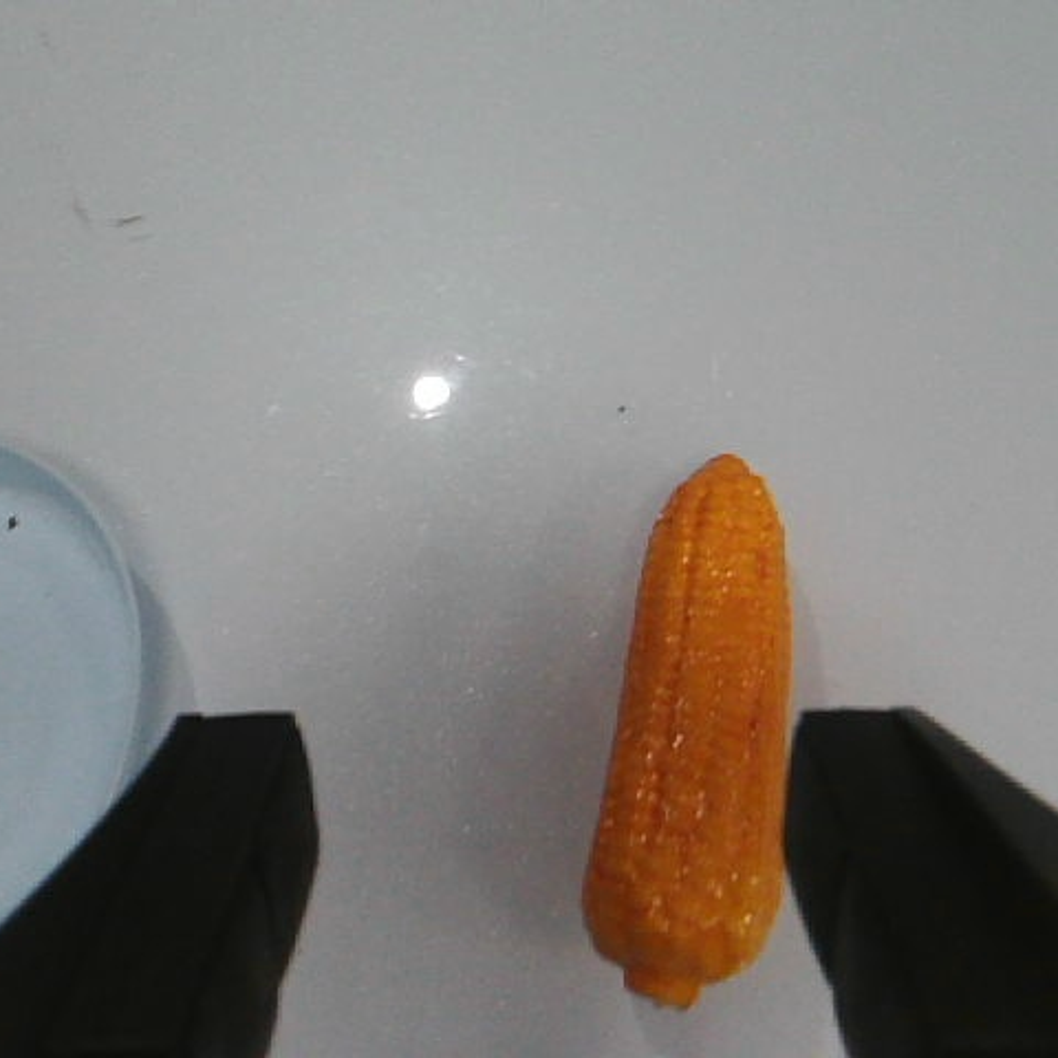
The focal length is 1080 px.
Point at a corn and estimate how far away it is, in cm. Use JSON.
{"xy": [684, 887], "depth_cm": 24.4}
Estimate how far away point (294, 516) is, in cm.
34.3
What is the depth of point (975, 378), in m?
0.33
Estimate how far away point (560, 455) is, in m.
0.34
